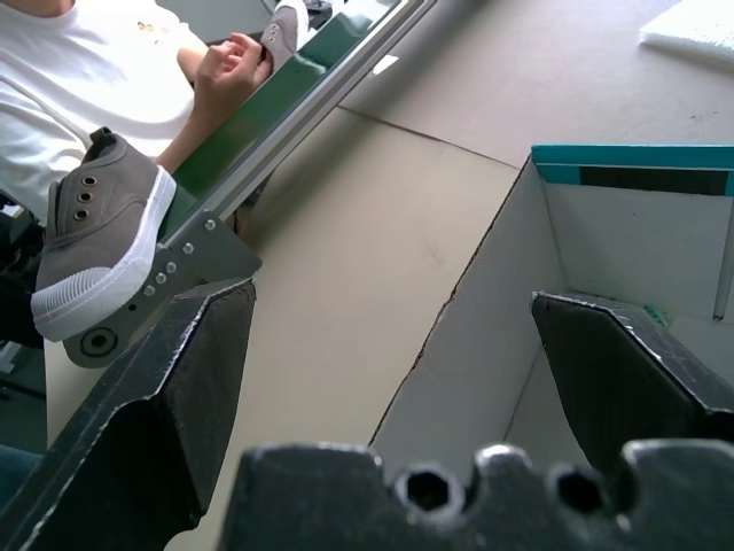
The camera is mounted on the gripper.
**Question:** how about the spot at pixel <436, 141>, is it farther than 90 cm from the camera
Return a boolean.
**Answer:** False

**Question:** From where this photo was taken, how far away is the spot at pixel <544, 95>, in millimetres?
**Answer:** Roughly 342 mm

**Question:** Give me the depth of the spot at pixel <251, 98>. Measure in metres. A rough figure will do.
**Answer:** Roughly 0.41 m

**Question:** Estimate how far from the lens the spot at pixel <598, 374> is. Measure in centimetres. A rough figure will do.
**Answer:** Roughly 8 cm

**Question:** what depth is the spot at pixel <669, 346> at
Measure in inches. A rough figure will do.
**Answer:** Roughly 3 in

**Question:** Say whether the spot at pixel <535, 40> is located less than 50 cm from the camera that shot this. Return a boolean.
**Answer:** True

